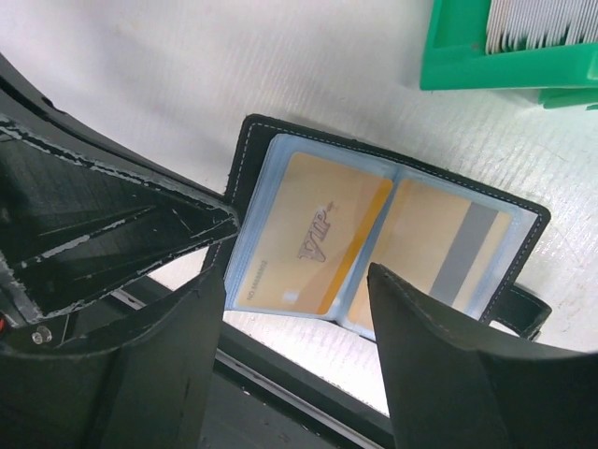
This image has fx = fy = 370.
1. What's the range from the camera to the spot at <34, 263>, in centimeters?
about 12.0 cm
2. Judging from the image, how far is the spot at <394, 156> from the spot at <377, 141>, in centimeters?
about 1.3 cm
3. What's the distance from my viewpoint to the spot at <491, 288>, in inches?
about 7.7 in
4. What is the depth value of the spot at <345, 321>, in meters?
about 0.218 m
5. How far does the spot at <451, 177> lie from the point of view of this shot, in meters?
about 0.186 m
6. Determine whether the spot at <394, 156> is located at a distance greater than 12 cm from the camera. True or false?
true
